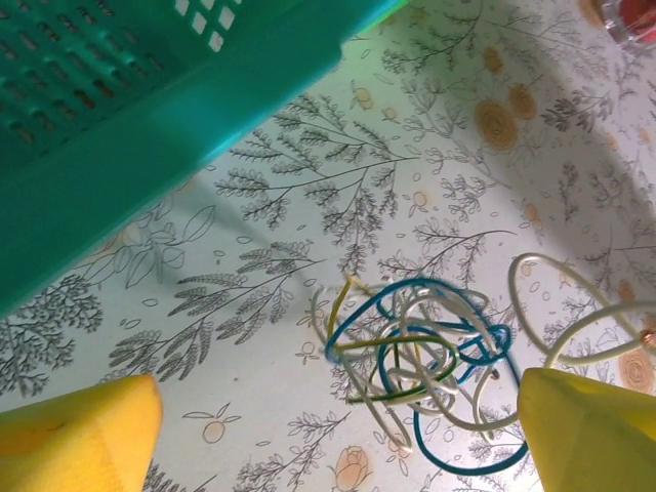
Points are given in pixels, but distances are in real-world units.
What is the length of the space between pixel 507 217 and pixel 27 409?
26.0 centimetres

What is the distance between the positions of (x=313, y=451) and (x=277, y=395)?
0.030 metres

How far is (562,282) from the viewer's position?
0.271 m

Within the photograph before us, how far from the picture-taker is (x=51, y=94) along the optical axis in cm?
16.0

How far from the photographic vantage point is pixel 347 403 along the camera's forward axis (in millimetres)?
186

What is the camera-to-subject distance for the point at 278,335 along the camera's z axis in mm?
180

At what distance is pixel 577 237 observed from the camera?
0.289 m

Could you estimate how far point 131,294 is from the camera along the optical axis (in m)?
0.159

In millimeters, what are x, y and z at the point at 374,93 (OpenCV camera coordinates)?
(26, -91, 238)

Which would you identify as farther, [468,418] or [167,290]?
[468,418]

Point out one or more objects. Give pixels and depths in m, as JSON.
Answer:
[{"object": "flowered table", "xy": [309, 205], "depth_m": 0.202}, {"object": "teal basket", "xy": [154, 132], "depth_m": 0.072}]

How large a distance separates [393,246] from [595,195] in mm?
201

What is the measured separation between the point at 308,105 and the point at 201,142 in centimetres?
15.2

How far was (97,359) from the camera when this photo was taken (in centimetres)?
14.9

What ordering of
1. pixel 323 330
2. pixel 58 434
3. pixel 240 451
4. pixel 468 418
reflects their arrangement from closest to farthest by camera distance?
pixel 58 434
pixel 240 451
pixel 323 330
pixel 468 418

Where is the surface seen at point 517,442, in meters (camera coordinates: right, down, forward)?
(0.105, 0.110, 0.223)

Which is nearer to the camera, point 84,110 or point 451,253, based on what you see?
point 84,110

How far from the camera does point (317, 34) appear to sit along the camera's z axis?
9.3cm
